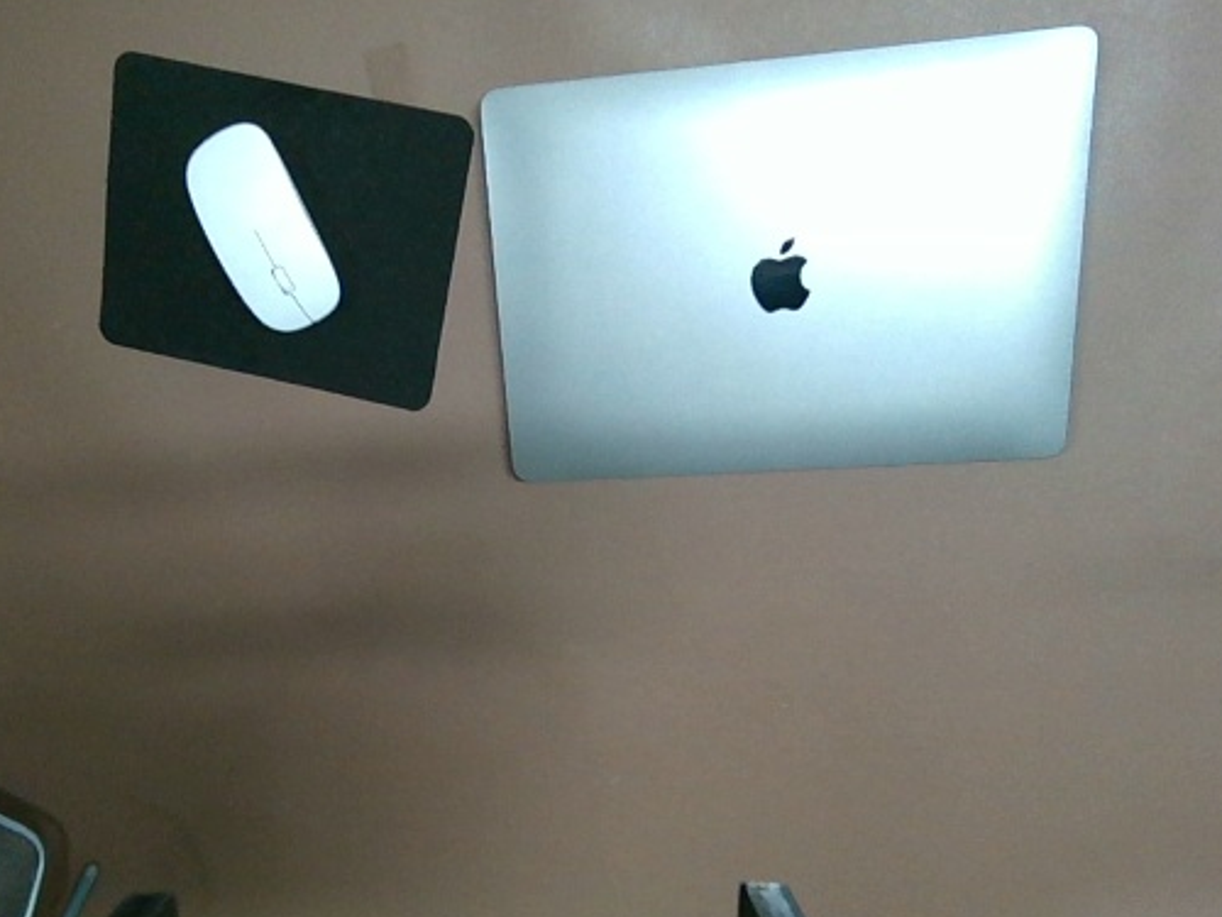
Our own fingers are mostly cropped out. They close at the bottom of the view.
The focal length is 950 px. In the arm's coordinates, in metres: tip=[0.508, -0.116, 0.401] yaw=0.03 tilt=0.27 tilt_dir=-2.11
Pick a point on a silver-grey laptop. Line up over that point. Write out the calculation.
Silver-grey laptop: at (805, 260)
Spot straight below the gripper: (610, 441)
Offset right in the picture ≈ 0.101 m
Offset up in the picture ≈ 0.099 m
Picture right, in the arm's axes = (cos(yaw), sin(yaw)) = (cos(0.03), sin(0.03)) = (1.000, 0.030)
Picture up, in the arm's axes = (-sin(yaw), cos(yaw)) = (-0.030, 1.000)
Move = offset right × picture right + offset up × picture up = 0.101 × (1.000, 0.030) + 0.099 × (-0.030, 1.000) = (0.098, 0.102) m
Target = tip + move = (0.508, -0.116) + (0.098, 0.102) = (0.606, -0.014) m
Distance to move = √(0.098² + 0.102²) = 0.141 m
Lined up before moving (within 0.02 m)? 0.141 ≥ 0.02, so no
